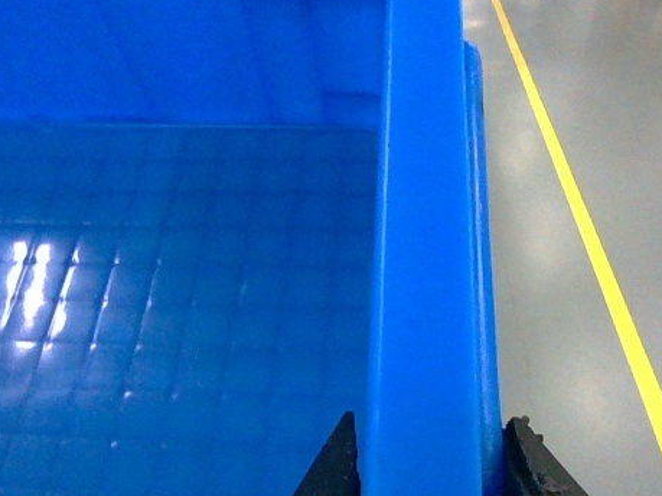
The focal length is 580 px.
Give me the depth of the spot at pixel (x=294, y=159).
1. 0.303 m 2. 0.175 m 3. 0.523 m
1
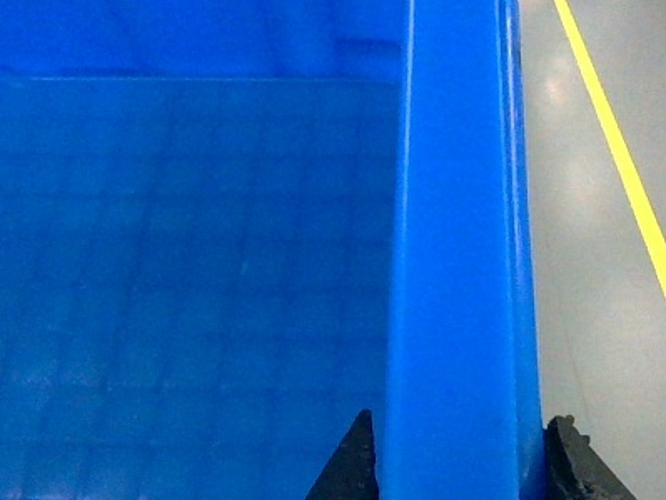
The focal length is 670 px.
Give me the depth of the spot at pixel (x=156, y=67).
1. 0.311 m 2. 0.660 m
1
